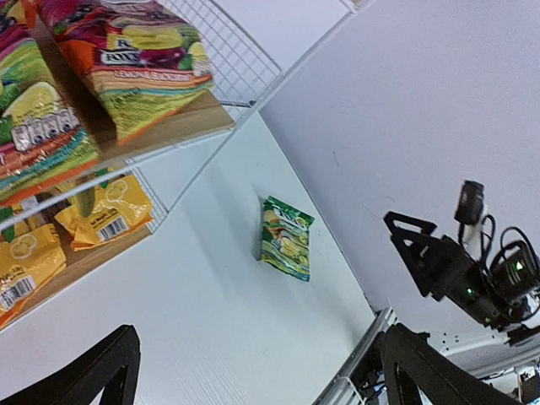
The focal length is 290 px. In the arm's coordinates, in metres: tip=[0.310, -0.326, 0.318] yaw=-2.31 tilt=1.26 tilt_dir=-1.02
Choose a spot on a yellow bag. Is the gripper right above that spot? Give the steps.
Yellow bag: at (122, 208)
Spot straight below the gripper: (98, 367)
Offset right in the picture ≈ -0.032 m (measured parallel to the ground, though from here the point appears right of the landing spot)
Offset up in the picture ≈ 0.195 m
Picture right, in the arm's axes = (cos(yaw), sin(yaw)) = (cos(-2.31), sin(-2.31)) = (-0.674, -0.739)
Picture up, in the arm's axes = (-sin(yaw), cos(yaw)) = (0.739, -0.674)
Move = offset right × picture right + offset up × picture up = -0.032 × (-0.674, -0.739) + 0.195 × (0.739, -0.674) = (0.166, -0.108) m
Goal = tip + move = (0.310, -0.326) + (0.166, -0.108) = (0.476, -0.434) m
Distance to move = √(0.166² + (-0.108)²) = 0.198 m
Lined up (within 0.02 m)? 0.198 ≥ 0.02, so no
